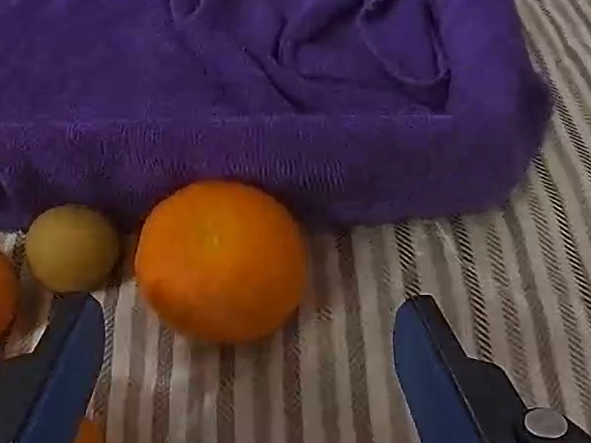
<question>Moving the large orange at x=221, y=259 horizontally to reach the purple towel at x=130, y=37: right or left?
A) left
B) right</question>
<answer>A</answer>
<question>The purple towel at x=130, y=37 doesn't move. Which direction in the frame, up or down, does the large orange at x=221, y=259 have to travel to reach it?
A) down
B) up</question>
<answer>B</answer>
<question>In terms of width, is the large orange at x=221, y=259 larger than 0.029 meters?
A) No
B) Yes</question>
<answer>B</answer>
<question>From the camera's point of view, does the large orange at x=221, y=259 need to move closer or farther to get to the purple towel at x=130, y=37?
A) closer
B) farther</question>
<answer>B</answer>
